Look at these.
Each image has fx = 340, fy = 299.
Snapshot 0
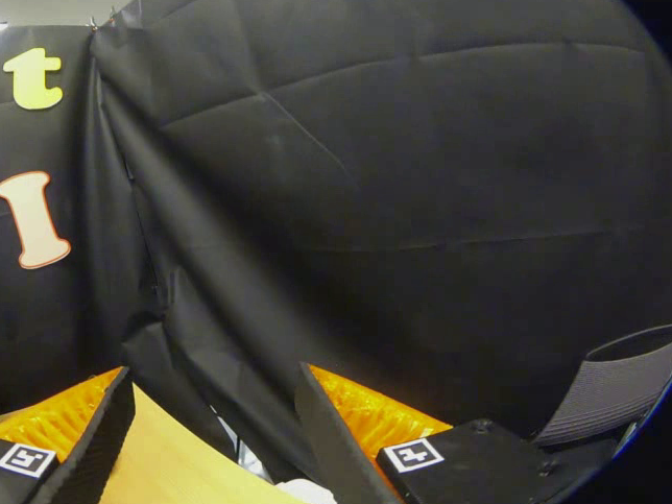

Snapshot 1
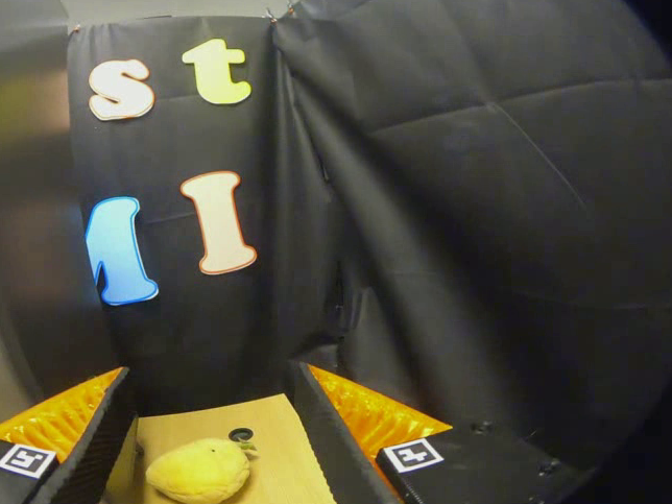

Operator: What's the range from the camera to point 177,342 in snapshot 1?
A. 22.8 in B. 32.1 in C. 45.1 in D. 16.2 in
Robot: B
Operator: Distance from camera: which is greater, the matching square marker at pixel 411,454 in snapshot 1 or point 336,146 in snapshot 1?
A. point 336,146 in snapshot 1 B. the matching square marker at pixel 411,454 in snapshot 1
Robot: A
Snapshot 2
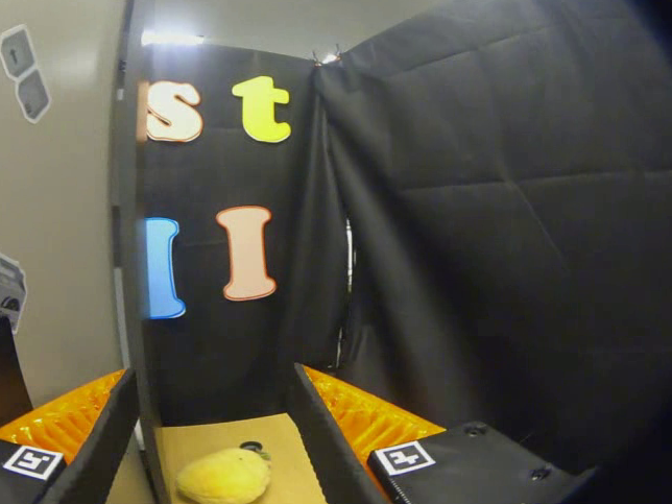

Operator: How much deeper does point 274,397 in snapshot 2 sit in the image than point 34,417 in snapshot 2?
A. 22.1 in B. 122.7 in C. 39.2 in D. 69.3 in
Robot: C
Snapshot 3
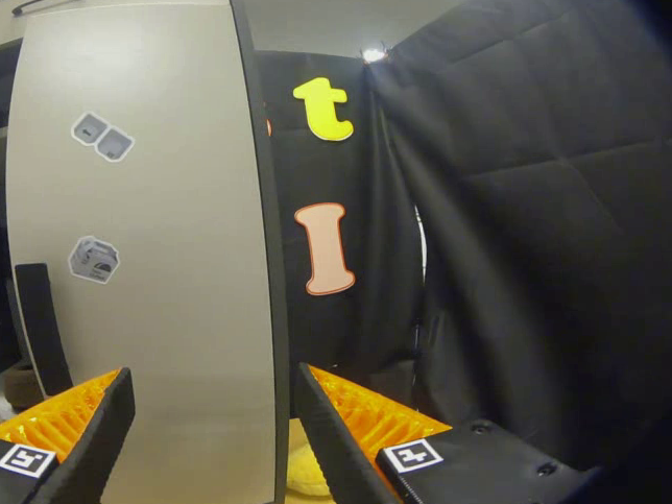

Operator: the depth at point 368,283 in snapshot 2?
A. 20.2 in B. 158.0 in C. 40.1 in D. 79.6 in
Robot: C
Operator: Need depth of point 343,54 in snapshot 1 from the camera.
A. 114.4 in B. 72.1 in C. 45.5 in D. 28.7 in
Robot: D
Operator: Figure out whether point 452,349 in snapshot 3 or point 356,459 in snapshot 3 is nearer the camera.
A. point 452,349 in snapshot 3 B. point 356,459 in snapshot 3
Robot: B
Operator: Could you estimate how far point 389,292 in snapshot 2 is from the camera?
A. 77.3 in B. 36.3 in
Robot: B
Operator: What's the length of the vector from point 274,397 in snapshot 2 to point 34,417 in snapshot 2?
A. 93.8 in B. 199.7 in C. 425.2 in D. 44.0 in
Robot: D
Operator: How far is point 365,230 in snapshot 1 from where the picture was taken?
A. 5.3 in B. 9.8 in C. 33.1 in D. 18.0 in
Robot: C
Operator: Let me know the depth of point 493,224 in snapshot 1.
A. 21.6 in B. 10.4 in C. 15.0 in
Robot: A
